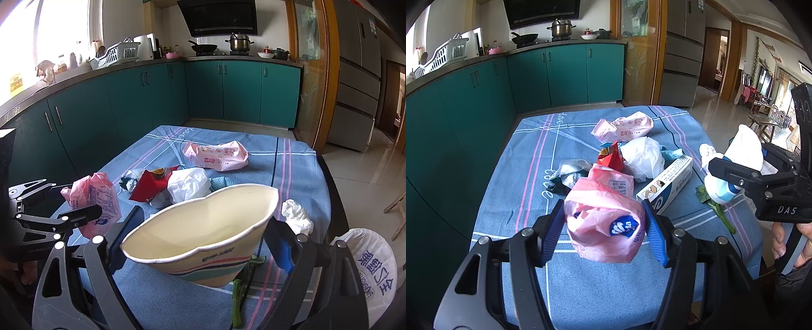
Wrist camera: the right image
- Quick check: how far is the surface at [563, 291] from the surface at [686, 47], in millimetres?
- 2197 millimetres or so.
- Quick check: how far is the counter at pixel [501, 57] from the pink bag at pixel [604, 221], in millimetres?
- 1650 millimetres or so.
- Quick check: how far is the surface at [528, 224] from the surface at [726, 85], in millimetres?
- 4709 millimetres or so.
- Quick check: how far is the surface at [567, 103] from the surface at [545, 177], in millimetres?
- 1605 millimetres or so.
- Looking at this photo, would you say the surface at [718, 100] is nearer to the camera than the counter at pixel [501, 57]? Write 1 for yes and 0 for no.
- 0
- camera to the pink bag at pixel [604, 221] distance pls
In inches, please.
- The pink bag at pixel [604, 221] sits about 3.5 inches away.
